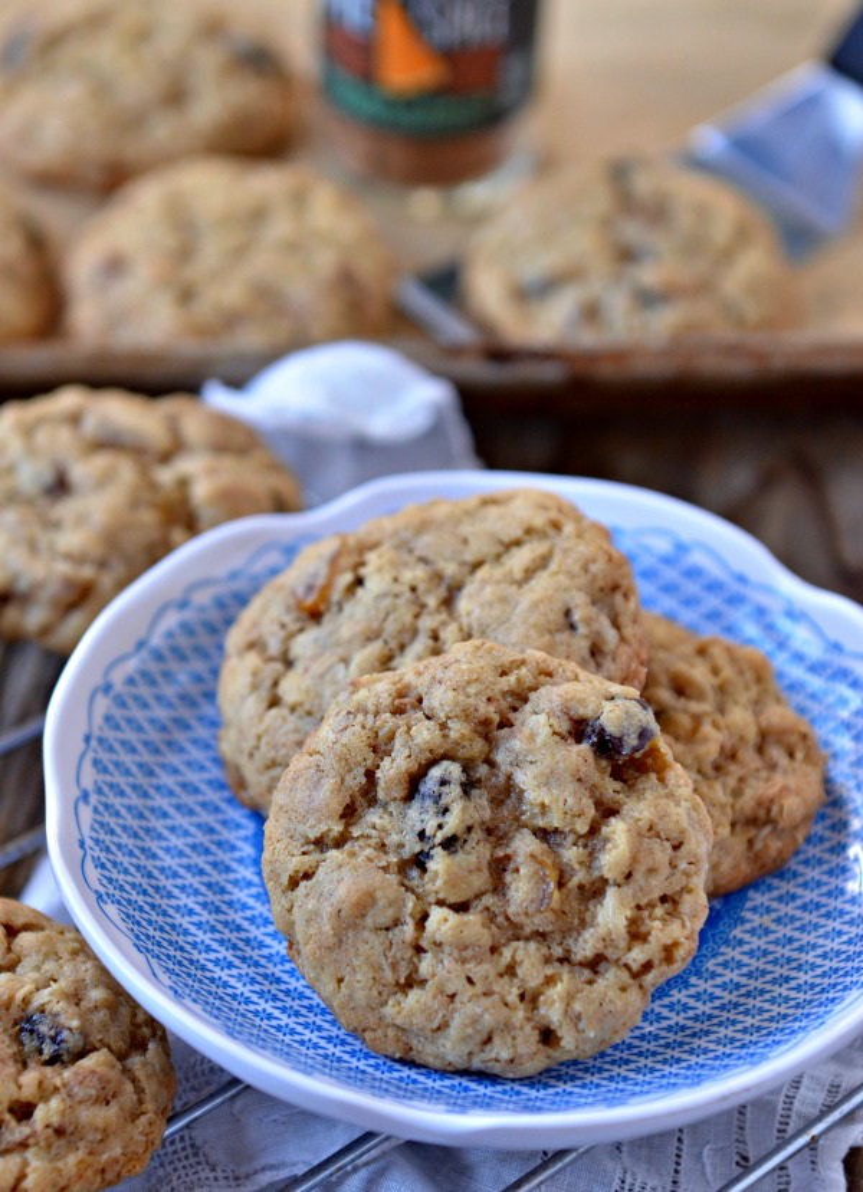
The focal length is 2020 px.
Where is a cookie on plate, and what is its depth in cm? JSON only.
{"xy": [488, 862], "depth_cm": 33.8}
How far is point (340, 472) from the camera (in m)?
0.496
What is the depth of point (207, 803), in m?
0.391
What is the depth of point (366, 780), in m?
0.343
